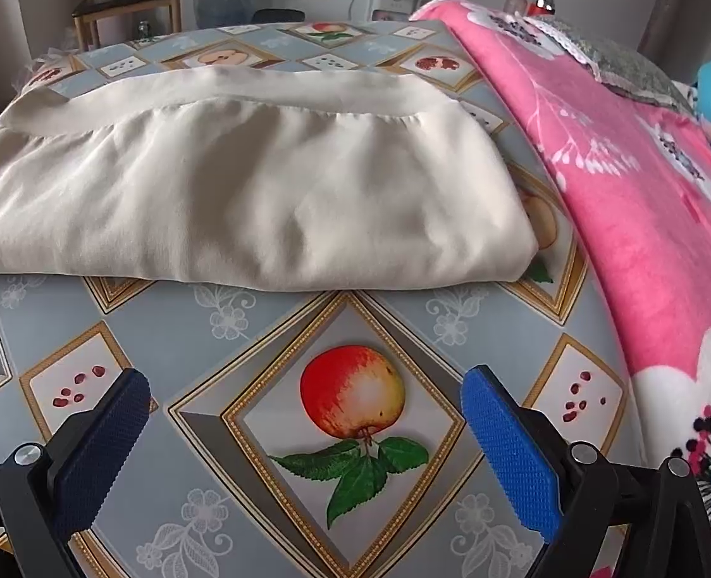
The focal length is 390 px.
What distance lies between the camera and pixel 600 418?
201 millimetres

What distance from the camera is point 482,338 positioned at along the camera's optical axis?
23.5 cm

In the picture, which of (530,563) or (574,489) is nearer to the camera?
(574,489)

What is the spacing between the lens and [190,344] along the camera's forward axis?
0.20 metres

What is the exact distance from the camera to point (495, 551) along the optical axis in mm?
159

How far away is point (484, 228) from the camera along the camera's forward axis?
9.62 inches

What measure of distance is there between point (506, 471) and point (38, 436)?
0.22 m

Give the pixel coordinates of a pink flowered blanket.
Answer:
(644, 205)

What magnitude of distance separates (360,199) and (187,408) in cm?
16.0

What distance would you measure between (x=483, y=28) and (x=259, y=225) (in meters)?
0.63

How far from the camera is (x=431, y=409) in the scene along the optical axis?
20.4cm

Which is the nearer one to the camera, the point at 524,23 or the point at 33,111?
the point at 33,111

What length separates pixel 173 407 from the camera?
0.589 feet

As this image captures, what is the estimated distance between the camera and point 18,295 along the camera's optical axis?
7.54 inches

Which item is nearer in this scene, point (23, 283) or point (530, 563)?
point (530, 563)

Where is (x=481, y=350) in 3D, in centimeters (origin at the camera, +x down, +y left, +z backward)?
(3.8, -7.8, -23.0)

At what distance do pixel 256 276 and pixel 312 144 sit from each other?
124 millimetres

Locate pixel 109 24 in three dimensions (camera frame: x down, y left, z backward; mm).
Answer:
(-1176, 1060, -1166)
